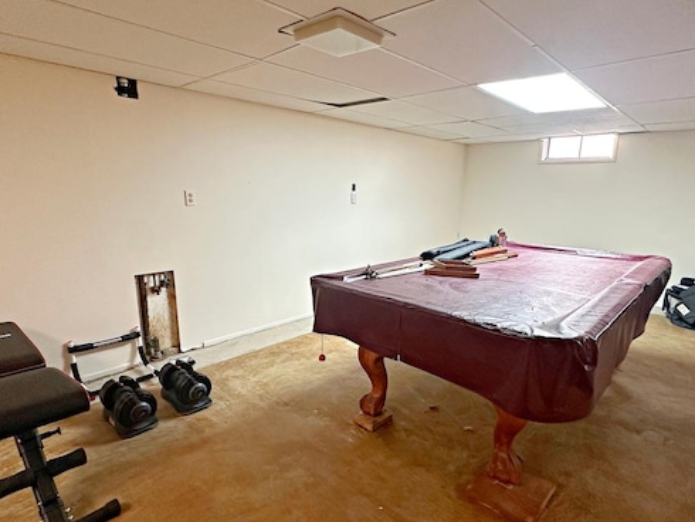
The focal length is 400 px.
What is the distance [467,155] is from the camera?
20.3ft

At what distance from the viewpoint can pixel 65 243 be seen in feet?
8.85

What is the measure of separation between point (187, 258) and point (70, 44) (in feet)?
5.26

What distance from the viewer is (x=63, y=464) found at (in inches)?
68.1

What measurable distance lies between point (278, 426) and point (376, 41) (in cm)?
214

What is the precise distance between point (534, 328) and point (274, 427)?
1583 millimetres

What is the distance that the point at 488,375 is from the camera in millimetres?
1594

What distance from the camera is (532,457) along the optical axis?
80.5 inches

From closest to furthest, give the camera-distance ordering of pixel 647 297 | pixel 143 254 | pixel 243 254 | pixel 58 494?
pixel 58 494, pixel 647 297, pixel 143 254, pixel 243 254

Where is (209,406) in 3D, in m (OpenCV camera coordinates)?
(-0.89, 0.95, 2.55)

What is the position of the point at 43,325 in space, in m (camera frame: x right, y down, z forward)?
(-1.98, 0.43, 2.64)

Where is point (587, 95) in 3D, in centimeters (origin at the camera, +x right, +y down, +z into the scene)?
(181, -123, 297)

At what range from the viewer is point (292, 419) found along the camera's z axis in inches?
94.9

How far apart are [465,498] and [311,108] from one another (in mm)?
3307

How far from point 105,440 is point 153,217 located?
160cm

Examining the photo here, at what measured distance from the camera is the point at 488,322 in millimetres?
1609

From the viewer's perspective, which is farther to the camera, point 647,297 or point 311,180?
point 311,180

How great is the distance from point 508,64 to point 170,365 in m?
2.81

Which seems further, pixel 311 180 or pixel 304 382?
pixel 311 180

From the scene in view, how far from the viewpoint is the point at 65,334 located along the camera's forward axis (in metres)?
2.75

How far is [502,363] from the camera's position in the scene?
60.8 inches

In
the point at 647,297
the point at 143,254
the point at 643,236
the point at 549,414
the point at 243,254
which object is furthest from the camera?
the point at 643,236
